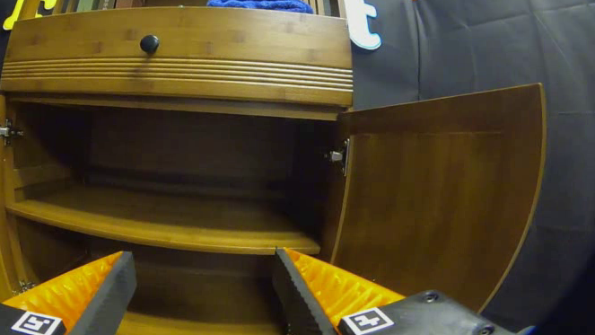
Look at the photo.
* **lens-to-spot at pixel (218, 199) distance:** 0.702 meters
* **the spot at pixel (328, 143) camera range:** 0.469 meters
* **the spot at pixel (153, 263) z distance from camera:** 0.745 meters
